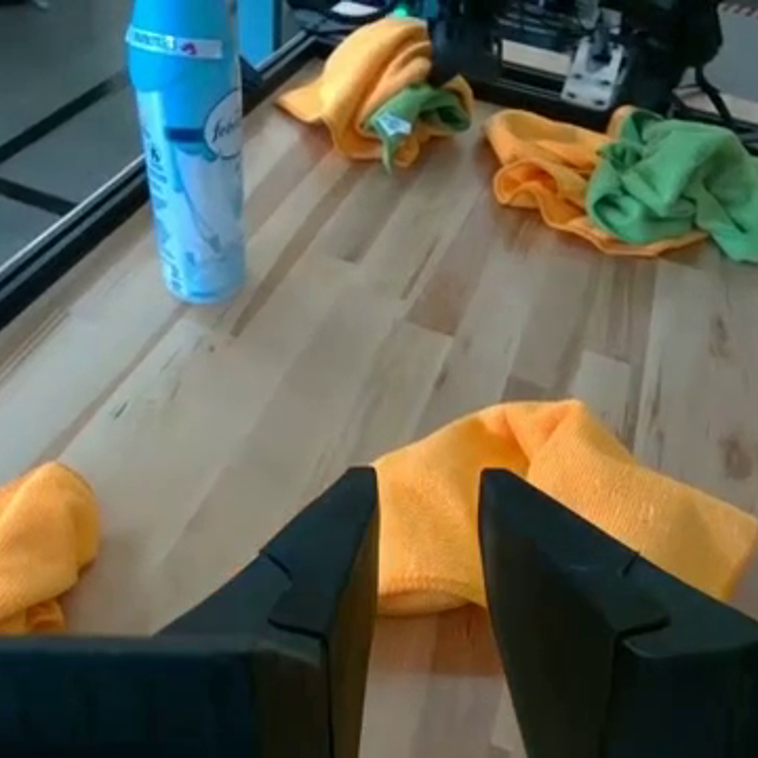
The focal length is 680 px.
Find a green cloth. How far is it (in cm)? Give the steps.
Position in the image: (679, 182)
Edges: (686, 232), (709, 127)
Span in the image = √((709 - 686)² + (232 - 127)²) = 107 px
Physical span ≈ 8.4 cm
Distance from the camera = focal length · physical span / span in the image = 680 · 8.4 / 107 = 53.4 cm
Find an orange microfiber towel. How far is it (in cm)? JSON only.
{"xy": [544, 441], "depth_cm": 36.9}
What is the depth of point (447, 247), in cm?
55.4
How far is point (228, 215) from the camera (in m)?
0.435
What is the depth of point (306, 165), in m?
0.615
